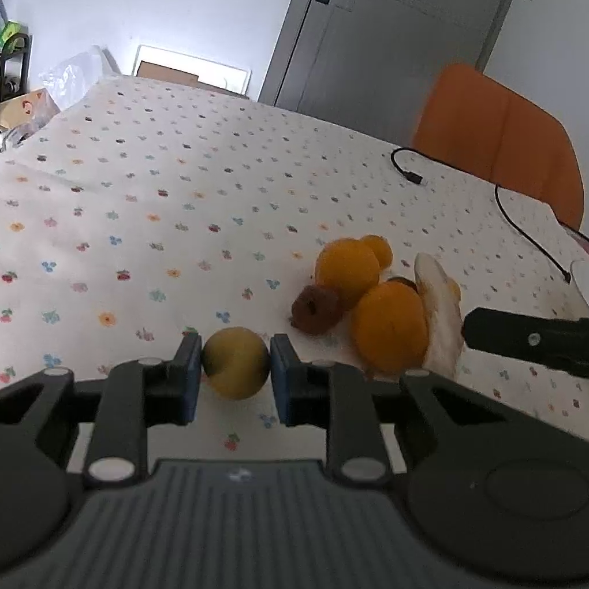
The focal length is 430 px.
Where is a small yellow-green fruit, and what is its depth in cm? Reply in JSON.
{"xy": [235, 363], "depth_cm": 13.2}
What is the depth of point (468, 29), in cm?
146.9
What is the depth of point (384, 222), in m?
0.341
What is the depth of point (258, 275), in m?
0.239
